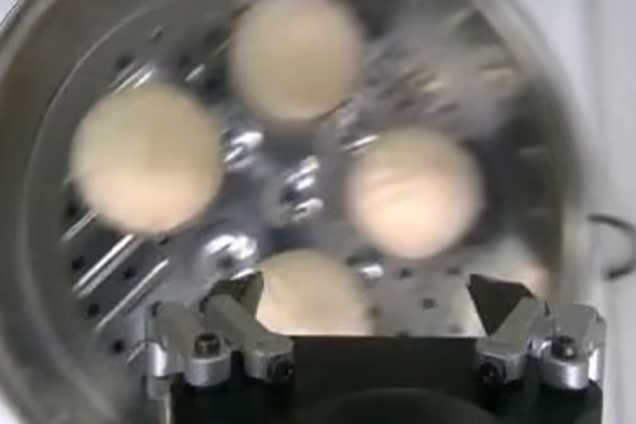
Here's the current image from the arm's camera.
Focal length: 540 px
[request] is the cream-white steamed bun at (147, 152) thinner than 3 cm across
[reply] Nope
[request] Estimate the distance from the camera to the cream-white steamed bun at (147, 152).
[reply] Roughly 26.4 cm
